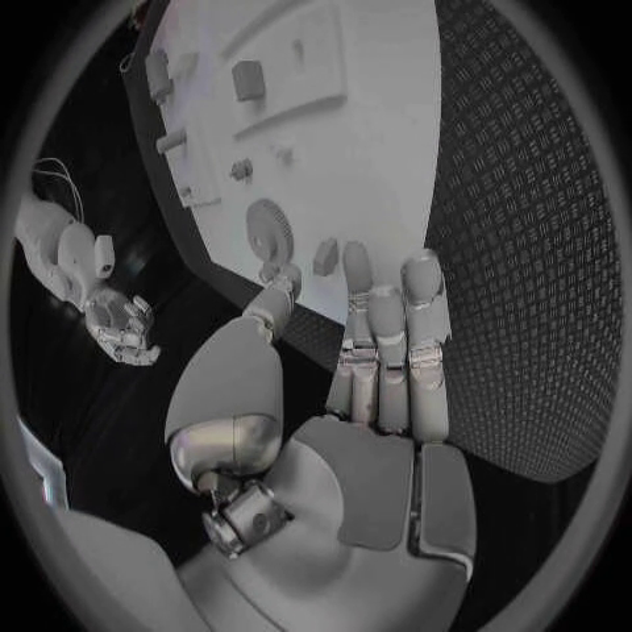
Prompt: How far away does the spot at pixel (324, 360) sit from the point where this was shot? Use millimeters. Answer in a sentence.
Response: The distance from the camera to the spot at pixel (324, 360) is 276 millimeters.

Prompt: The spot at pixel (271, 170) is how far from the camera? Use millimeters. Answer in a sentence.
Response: From the lens, the spot at pixel (271, 170) is about 128 millimeters away.

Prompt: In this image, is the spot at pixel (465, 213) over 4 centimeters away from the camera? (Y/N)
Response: Y.

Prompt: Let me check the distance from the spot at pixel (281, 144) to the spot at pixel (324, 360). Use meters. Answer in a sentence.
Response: Taking depth into account, the spot at pixel (281, 144) and the spot at pixel (324, 360) are 0.234 meters apart.

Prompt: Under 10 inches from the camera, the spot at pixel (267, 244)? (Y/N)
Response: Y.

